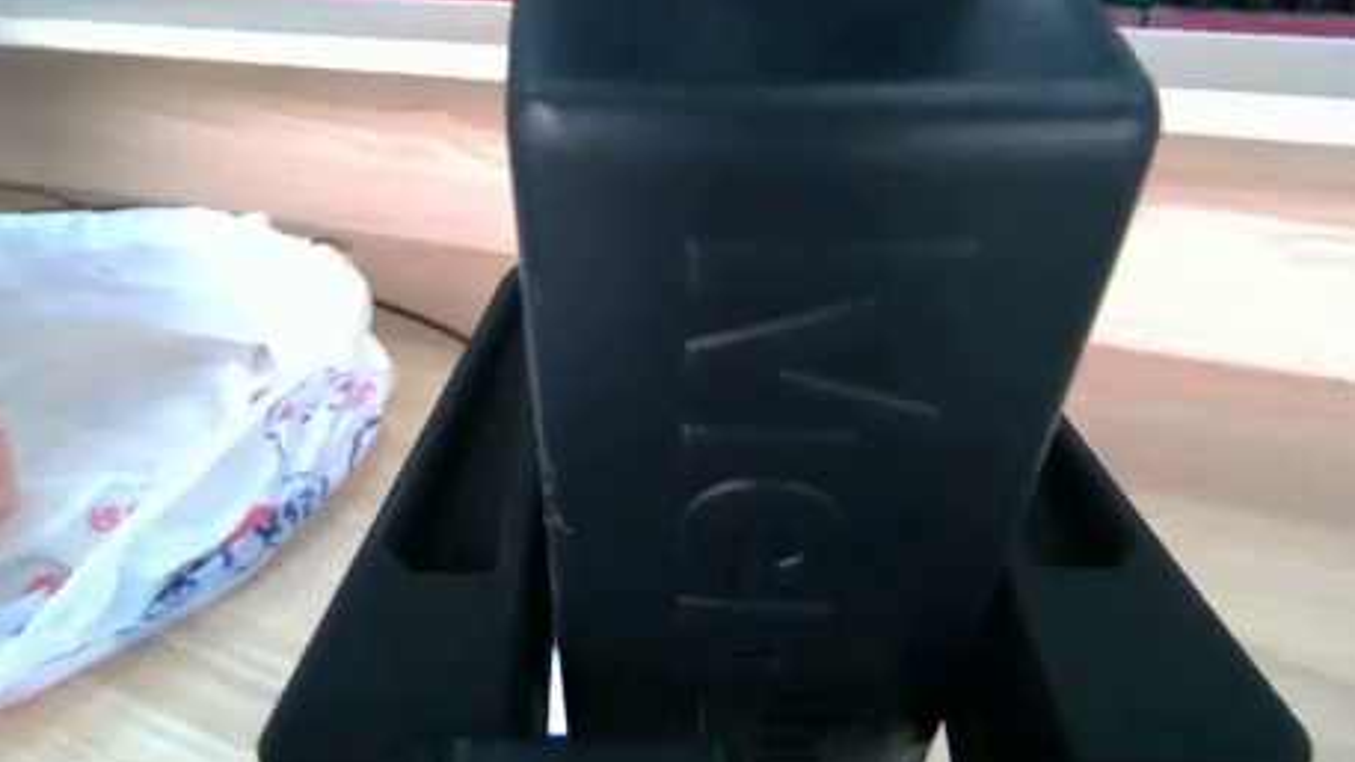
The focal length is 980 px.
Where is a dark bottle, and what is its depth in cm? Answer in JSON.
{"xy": [828, 185], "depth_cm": 5.2}
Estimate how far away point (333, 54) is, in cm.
57.3
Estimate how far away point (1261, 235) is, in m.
0.513
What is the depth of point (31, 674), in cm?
33.7
